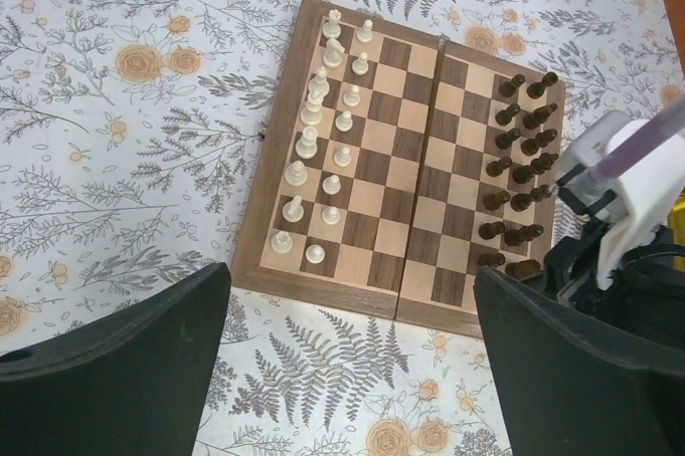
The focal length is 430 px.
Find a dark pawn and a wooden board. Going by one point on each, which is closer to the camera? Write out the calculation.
Dark pawn: pixel (537, 88), depth ≈ 44.3 cm
Wooden board: pixel (448, 245), depth ≈ 39.7 cm
Depths: 39.7 < 44.3
Answer: wooden board
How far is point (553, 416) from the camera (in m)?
0.09
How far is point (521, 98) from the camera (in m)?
0.45
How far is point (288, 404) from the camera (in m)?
0.36
